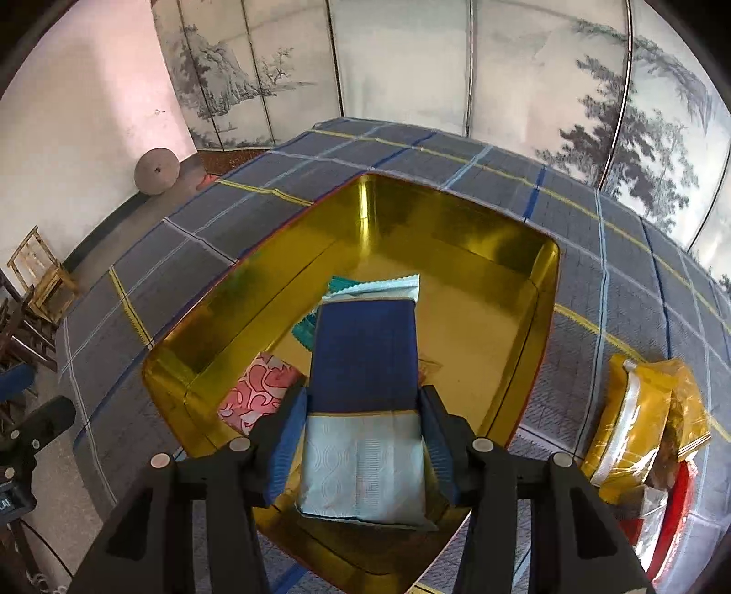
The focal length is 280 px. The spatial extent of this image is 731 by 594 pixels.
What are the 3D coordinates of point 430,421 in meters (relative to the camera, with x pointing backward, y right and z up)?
(-0.094, 0.025, -0.038)

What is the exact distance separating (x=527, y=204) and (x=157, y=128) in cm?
303.5

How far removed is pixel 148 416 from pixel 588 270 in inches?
16.02

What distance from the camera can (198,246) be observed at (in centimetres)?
26.8

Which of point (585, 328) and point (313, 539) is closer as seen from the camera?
point (313, 539)

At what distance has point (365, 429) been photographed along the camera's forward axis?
10.3cm

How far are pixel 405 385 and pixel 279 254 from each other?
13.1 cm

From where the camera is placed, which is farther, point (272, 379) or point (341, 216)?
point (341, 216)

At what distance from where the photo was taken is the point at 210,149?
150.3cm

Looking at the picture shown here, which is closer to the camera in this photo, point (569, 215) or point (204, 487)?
point (204, 487)

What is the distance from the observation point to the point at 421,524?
0.262ft

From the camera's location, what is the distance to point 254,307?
0.193m

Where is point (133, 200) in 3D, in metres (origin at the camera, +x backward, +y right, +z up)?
(-1.866, -2.182, 1.108)

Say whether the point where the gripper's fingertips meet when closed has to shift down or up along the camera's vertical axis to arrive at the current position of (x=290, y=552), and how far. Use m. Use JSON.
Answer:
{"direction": "down", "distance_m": 0.052}

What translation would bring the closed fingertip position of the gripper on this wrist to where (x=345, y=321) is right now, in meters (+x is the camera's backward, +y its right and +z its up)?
(-0.002, -0.008, 0.034)

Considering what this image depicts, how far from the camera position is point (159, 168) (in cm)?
183.0

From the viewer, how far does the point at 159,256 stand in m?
0.269

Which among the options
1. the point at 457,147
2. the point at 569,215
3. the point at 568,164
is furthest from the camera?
the point at 568,164

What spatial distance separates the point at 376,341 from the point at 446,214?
0.463ft

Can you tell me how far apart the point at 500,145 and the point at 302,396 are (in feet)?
3.303

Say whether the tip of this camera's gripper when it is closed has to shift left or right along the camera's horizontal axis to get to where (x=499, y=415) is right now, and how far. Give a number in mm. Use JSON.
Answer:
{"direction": "right", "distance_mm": 78}

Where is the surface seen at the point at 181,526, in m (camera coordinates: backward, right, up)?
(-0.047, -0.047, -0.056)

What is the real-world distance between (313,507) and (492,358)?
0.140 meters

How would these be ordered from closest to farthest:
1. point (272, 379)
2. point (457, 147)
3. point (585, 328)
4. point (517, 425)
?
1. point (517, 425)
2. point (272, 379)
3. point (585, 328)
4. point (457, 147)

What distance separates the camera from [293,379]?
0.478ft

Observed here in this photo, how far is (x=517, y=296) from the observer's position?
197 millimetres

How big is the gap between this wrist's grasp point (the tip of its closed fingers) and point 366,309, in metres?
0.040
